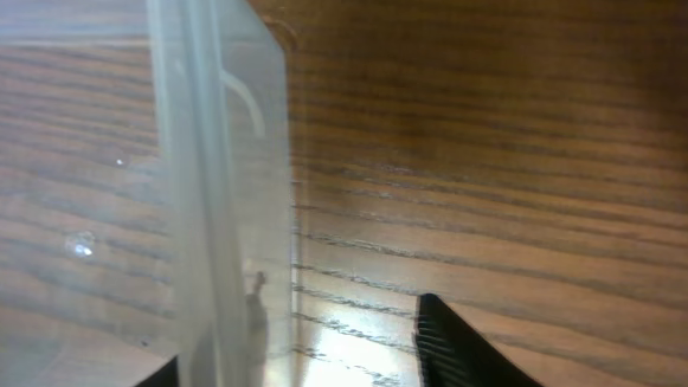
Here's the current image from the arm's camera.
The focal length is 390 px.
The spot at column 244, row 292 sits 0.153 metres from the camera.
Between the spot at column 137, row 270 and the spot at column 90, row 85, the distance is 0.075 metres.
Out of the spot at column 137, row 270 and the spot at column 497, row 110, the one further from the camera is the spot at column 137, row 270.
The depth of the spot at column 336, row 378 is 0.159 metres.
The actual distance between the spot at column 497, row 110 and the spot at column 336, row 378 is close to 0.122 metres.
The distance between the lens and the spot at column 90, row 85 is 0.144 metres.
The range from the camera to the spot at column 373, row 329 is 0.154 metres.
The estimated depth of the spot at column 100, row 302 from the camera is 0.160 metres.
